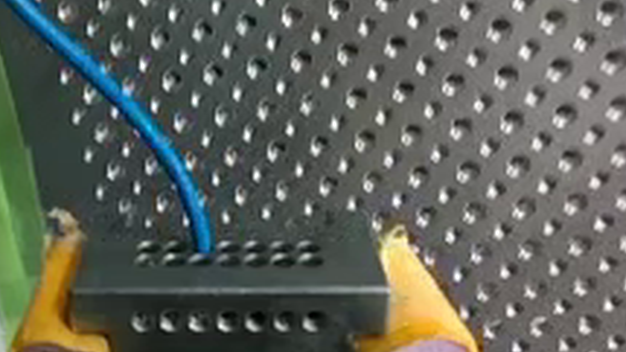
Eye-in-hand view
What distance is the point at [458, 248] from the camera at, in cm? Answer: 40.0
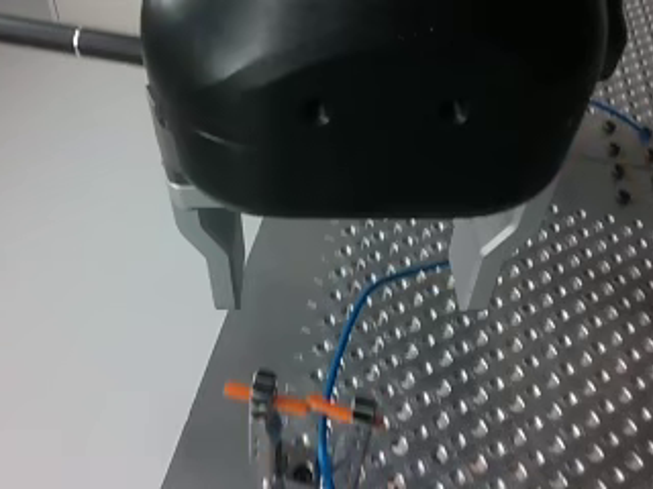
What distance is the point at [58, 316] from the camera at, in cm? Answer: 37.0
